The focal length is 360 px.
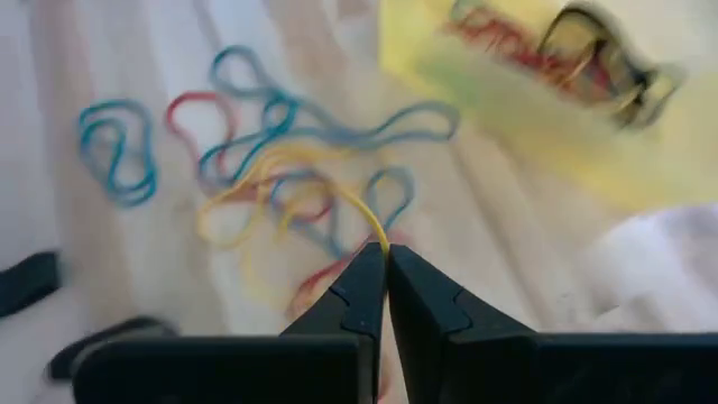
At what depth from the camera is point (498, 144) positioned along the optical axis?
27.9 cm

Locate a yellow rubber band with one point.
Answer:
(368, 214)

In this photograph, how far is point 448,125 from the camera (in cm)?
27.9

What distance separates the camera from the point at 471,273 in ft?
0.785

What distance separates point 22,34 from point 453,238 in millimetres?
335

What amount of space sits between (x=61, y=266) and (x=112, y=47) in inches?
6.29

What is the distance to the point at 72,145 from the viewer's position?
9.19 inches

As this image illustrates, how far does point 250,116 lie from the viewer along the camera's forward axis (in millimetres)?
259

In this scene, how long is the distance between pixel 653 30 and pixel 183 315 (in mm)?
464

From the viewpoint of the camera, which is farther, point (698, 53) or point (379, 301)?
point (698, 53)

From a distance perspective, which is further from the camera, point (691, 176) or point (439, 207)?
point (691, 176)

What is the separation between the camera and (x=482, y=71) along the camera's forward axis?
0.233 metres

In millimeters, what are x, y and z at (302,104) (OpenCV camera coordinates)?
(-40, -70, 268)

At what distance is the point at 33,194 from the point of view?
0.219 meters

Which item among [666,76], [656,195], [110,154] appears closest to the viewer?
[110,154]

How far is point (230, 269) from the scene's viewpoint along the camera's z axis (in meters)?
0.220

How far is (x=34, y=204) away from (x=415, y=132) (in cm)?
24.9

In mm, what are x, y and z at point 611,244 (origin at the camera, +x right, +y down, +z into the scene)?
(183, 32, 261)
